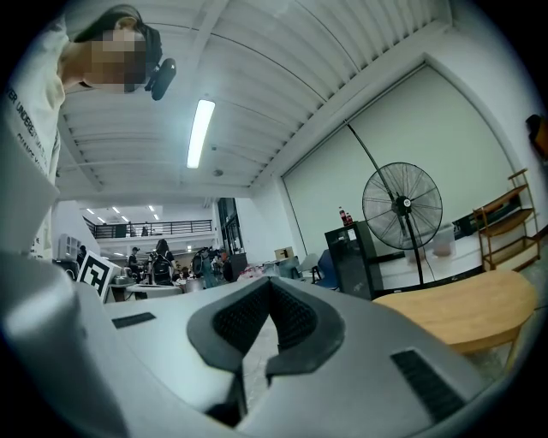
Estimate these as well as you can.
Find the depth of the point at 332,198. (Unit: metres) About 2.037 metres
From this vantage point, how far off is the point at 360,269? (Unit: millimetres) About 1064 millimetres
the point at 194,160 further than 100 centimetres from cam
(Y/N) Y
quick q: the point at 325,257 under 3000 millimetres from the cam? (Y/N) Y
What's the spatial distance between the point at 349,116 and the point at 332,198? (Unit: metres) About 1.411 metres
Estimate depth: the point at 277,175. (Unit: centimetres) About 295.2 centimetres
